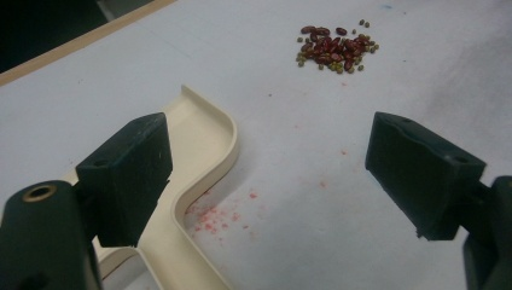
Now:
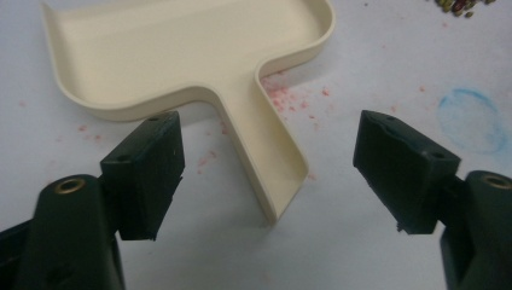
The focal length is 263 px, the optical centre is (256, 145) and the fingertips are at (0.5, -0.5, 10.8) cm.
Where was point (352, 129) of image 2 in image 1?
[288, 223]
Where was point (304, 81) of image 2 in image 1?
[231, 191]
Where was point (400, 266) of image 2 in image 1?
out of view
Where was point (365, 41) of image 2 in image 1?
[277, 129]
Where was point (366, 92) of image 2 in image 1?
[292, 178]
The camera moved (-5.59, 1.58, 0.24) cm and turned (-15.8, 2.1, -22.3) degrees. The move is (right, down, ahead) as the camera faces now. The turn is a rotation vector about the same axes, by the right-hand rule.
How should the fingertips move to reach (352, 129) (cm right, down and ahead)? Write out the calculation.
Match in image 1: (288, 223)
Lens distortion: small
Corrected for the turn = (288, 223) rotated by (15.8, -2.1, 22.3) degrees = (260, 154)
Parallax in x = 260 - 352 = -92 px
Pixels from centre = 260 - 256 = 4 px
Depth = (focal length × move right - pixels from centre × move ahead) / parallax = (263 × (-5.59) - 4 × 0.24) / (-92) = (-1470.17 - 0.96) / (-92) = -1471.13 / (-92) = 16.0 cm
Right of the camera = (x - centre x) × depth / focal length = (352 - 256) × 16.0 / 263 = 5.8 cm
Down from the camera = (y - centre y) × depth / focal length = (129 - 145) × 16.0 / 263 = -1.0 cm
From the fingertips = (right, down, depth) - fingertips = (5.8, -1.0, 16.0) - (0.5, -0.5, 10.8) = (5.3, -0.5, 5.2) cm
Between the fingers? no
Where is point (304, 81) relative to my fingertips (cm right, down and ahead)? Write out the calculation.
Match in image 1: (231, 191)
Lens distortion: small
Corrected for the turn = (231, 191) rotated by (15.8, -2.1, 22.3) degrees = (220, 105)
Parallax in x = 220 - 304 = -84 px
Pixels from centre = 220 - 256 = -36 px
Depth = (focal length × move right - pixels from centre × move ahead) / parallax = (263 × (-5.59) - (-36) × 0.24) / (-84) = (-1470.17 - (-8.64)) / (-84) = -1461.53 / (-84) = 17.4 cm
Right of the camera = (x - centre x) × depth / focal length = (304 - 256) × 17.4 / 263 = 3.2 cm
Down from the camera = (y - centre y) × depth / focal length = (81 - 145) × 17.4 / 263 = -4.2 cm
From the fingertips = (right, down, depth) - fingertips = (3.2, -4.2, 17.4) - (0.5, -0.5, 10.8) = (2.7, -3.7, 6.6) cm
Between the fingers? no
